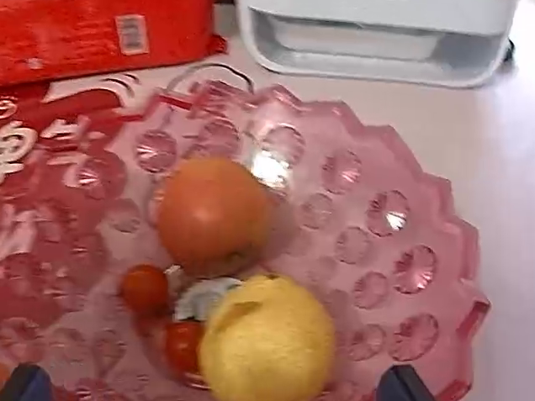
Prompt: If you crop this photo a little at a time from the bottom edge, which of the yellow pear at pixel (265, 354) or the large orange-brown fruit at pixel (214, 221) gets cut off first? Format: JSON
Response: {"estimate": "the yellow pear"}

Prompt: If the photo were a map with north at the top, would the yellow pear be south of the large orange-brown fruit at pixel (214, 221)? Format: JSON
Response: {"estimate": "yes"}

